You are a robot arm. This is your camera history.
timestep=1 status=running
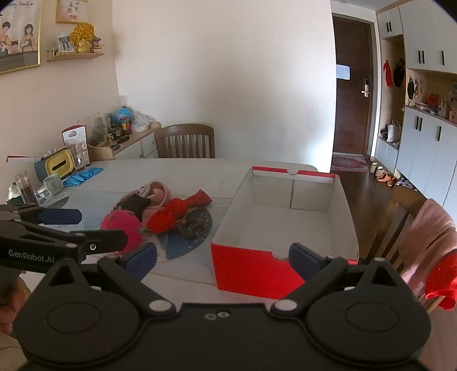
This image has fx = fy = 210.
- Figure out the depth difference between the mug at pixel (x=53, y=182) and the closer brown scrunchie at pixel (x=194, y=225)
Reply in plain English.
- Around 21.6cm, I think.
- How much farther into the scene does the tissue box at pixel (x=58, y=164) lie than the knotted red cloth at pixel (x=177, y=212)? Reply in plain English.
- The tissue box at pixel (x=58, y=164) sits 32.8cm further back.
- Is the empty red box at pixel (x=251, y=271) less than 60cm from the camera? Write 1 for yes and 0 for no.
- 1
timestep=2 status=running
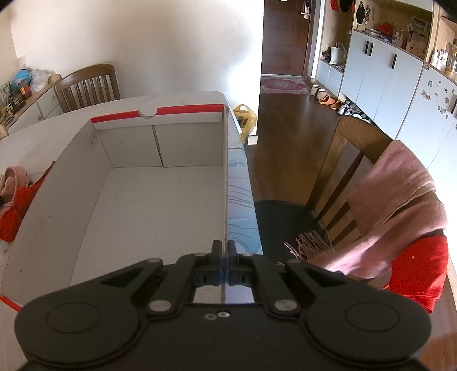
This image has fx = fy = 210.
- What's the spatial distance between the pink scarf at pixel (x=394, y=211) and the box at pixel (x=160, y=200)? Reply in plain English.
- Straight line: 44.3cm.
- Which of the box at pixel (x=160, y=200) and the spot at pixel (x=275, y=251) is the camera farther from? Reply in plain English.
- The farther one is the spot at pixel (x=275, y=251).
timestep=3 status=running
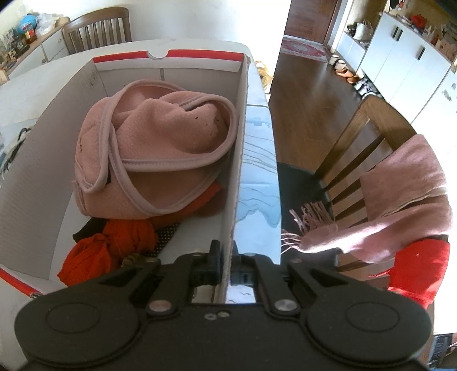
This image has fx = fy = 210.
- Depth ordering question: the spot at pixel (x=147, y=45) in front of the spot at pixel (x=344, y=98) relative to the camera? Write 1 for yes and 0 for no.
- 1
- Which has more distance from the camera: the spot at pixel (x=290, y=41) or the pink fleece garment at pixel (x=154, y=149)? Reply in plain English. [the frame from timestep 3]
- The spot at pixel (x=290, y=41) lies farther out.
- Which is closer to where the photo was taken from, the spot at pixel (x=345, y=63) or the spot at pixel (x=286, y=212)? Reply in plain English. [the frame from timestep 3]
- The spot at pixel (x=286, y=212) is closest.
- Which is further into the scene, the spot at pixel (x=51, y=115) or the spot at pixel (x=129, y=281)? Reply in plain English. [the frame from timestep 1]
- The spot at pixel (x=51, y=115), I'd say.
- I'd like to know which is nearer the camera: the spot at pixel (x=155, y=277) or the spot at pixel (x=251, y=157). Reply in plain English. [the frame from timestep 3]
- It's the spot at pixel (x=155, y=277).
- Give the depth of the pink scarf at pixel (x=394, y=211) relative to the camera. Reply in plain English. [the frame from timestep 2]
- 33.5cm from the camera.
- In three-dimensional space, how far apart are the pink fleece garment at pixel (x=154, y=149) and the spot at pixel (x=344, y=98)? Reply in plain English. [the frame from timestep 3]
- approx 208.5cm
